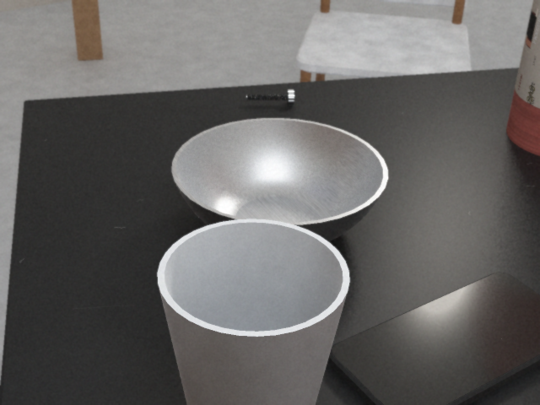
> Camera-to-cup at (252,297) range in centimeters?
40.2
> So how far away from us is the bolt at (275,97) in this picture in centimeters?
71.3
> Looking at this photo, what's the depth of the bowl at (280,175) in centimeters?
58.6
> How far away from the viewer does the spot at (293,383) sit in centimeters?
34.2
